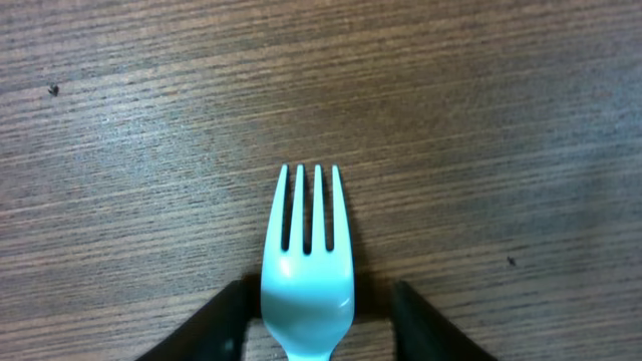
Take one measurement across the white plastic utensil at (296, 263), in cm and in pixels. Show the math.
Real size ≈ 2.6 cm
Endpoints: (263, 263), (352, 263)
Size in the image = 352 - 263 = 89 px
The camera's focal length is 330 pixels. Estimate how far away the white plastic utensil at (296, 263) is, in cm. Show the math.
Depth = focal length * real size / size in the image = 330 * 2.6 / 89 = 9.6 cm
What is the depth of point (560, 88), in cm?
9.4
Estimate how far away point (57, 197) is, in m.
0.099
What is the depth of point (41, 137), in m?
0.098
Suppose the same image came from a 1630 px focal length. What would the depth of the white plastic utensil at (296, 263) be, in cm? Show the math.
Depth = focal length * real size / size in the image = 1630 * 2.6 / 89 = 47.6 cm
